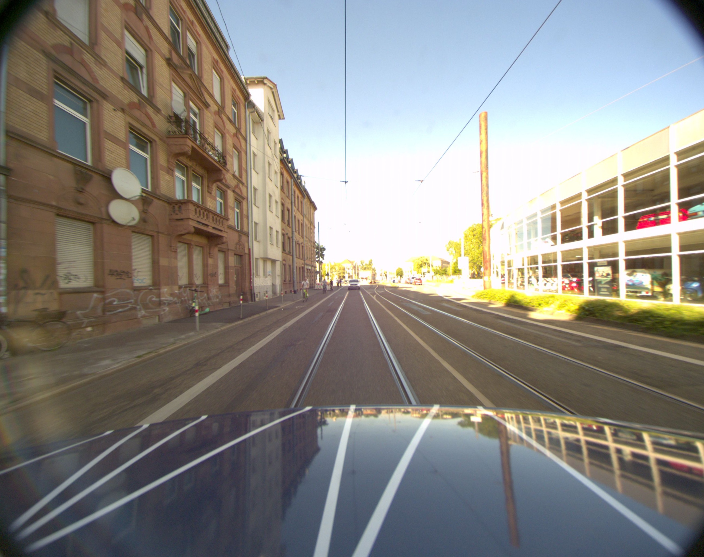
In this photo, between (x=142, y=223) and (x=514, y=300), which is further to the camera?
(x=514, y=300)

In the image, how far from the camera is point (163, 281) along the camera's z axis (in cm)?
977

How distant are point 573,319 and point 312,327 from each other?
8.95m

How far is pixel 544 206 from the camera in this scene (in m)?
17.1

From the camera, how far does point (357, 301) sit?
17.9 meters

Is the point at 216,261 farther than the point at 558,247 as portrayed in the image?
No

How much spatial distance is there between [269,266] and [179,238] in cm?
1175

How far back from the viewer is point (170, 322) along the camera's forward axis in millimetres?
9834

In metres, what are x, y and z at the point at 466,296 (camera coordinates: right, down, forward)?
(8.69, 1.16, 18.93)

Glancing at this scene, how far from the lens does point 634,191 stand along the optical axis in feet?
46.1

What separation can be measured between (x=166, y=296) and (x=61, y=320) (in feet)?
13.4

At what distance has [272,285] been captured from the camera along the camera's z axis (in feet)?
77.8

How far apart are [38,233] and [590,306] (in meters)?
15.6

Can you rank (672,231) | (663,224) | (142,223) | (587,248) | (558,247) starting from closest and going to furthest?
(142,223), (672,231), (663,224), (587,248), (558,247)

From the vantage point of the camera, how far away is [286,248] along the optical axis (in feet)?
89.9

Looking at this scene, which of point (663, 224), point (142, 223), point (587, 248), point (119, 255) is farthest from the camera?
point (587, 248)

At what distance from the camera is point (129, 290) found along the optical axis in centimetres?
832

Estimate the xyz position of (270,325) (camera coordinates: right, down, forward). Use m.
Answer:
(-3.26, 1.74, 9.65)

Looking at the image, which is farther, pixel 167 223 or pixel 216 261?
pixel 216 261

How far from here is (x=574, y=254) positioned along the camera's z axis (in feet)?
53.0

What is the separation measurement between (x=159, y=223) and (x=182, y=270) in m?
2.41

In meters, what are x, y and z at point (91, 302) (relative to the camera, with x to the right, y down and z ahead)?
(-7.56, 0.60, 7.13)

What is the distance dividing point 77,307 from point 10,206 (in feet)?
8.84
